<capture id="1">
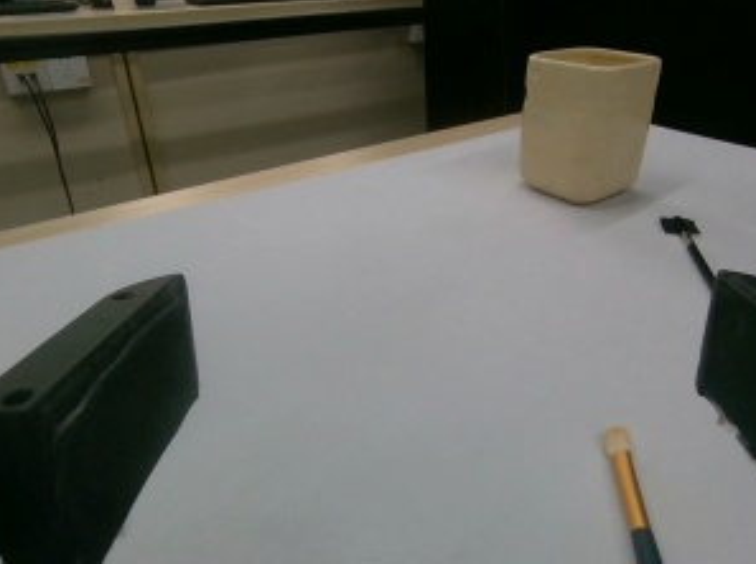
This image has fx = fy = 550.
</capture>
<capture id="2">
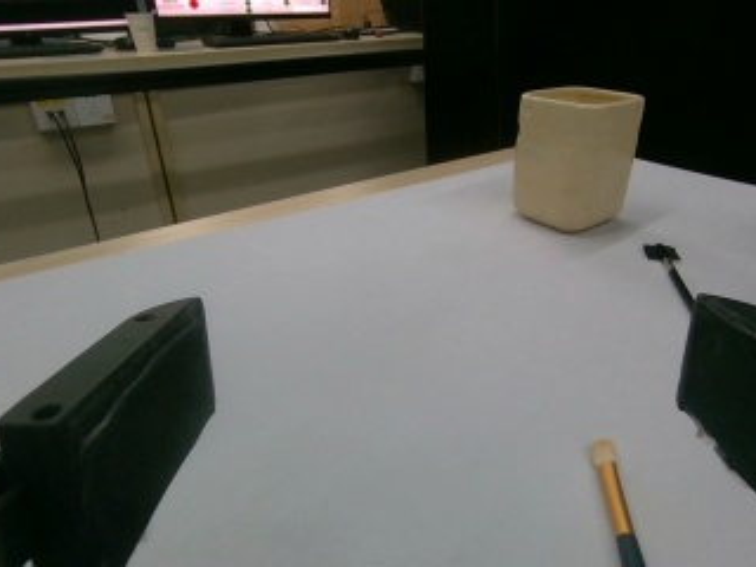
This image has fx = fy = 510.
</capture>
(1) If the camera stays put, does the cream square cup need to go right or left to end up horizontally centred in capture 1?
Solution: left
